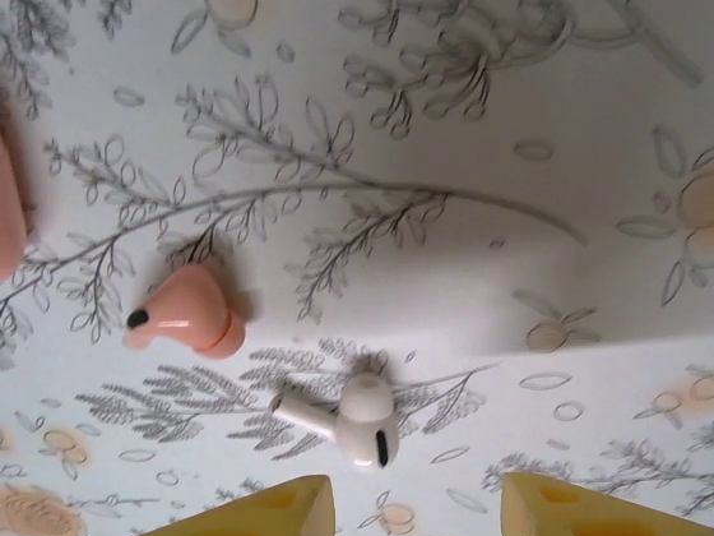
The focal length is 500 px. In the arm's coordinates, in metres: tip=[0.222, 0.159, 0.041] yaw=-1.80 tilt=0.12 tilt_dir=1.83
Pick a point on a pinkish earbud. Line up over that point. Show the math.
Pinkish earbud: pixel (185, 315)
Spot straight below the gripper: (429, 388)
Gap right in the image ≈ -0.049 m
Gap up in the image ≈ 0.026 m
Image right, in the arm's axes = (cos(yaw), sin(yaw)) = (cos(-1.80), sin(-1.80)) = (-0.227, -0.974)
Image up, in the arm's axes = (-sin(yaw), cos(yaw)) = (0.974, -0.227)
Move = gap right × image right + gap up × image up = -0.049 × (-0.227, -0.974) + 0.026 × (0.974, -0.227) = (0.036, 0.042) m
New position = tip + move = (0.222, 0.159) + (0.036, 0.042) = (0.258, 0.201) m
Distance to move = √(0.036² + 0.042²) = 0.055 m
Already lined up (within 0.02 m)? 0.055 ≥ 0.02, so no
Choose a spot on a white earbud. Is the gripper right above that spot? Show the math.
White earbud: pixel (360, 421)
Spot straight below the gripper: (429, 388)
Gap right in the image ≈ -0.016 m
Gap up in the image ≈ -0.006 m
Image right, in the arm's axes = (cos(yaw), sin(yaw)) = (cos(-1.80), sin(-1.80)) = (-0.227, -0.974)
Image up, in the arm's axes = (-sin(yaw), cos(yaw)) = (0.974, -0.227)
Move = gap right × image right + gap up × image up = -0.016 × (-0.227, -0.974) + (-0.006) × (0.974, -0.227) = (-0.002, 0.017) m
New position = tip + move = (0.222, 0.159) + (-0.002, 0.017) = (0.220, 0.176) m
Distance to move = √((-0.002)² + 0.017²) = 0.017 m
Lined up (within 0.02 m)? 0.017 < 0.02, so yes
